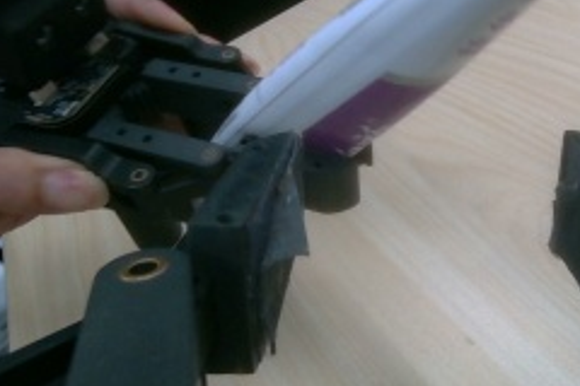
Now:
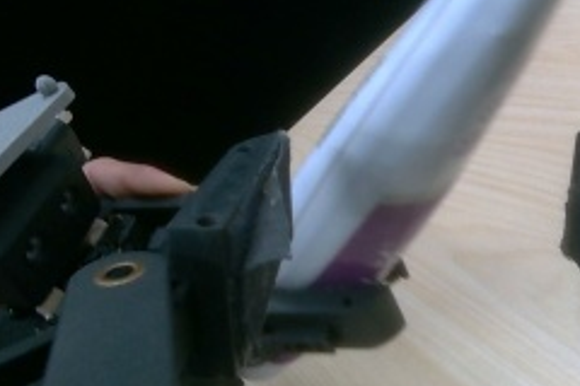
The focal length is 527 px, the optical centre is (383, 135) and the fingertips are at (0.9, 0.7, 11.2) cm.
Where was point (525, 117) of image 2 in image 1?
[508, 54]
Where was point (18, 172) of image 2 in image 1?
out of view
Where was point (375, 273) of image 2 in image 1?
[350, 147]
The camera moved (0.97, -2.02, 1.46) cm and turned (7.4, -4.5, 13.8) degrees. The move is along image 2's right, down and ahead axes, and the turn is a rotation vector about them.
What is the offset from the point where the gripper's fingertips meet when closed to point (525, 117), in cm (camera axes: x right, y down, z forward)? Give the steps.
In image 1: (508, 54)
Lens distortion: small
Corrected for the turn = (508, 54) rotated by (-7.4, 4.5, -13.8) degrees = (535, 89)
Parallax in y = 89 - 117 = -28 px
Pixels from centre = 89 - 135 = -46 px
Depth = (focal length × move down - pixels from centre × move ahead) / parallax = (527 × (-2.02) - (-46) × 1.46) / (-28) = (-1064.54 - (-67.16)) / (-28) = -997.38 / (-28) = 35.6 cm
Right of the camera = (x - centre x) × depth / focal length = (525 - 383) × 35.6 / 527 = 9.6 cm
Down from the camera = (y - centre y) × depth / focal length = (117 - 135) × 35.6 / 527 = -1.2 cm
Offset = (right, down, depth) - fingertips = (9.6, -1.2, 35.6) - (0.9, 0.7, 11.2) = (8.7, -1.9, 24.4) cm
Between the fingers? no
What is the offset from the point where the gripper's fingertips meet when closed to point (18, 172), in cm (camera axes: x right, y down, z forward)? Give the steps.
In image 1: out of view, so can't triangulate
Depth by eye ≈ 16.0 cm
Right of the camera = (x - centre x) × depth / focal length = (18 - 383) × 16.0 / 527 = -11.1 cm
Down from the camera = (y - centre y) × depth / focal length = (172 - 135) × 16.0 / 527 = 1.1 cm
Offset = (right, down, depth) - fingertips = (-11.1, 1.1, 16.0) - (0.9, 0.7, 11.2) = (-12.0, 0.4, 4.8) cm
Between the fingers? no
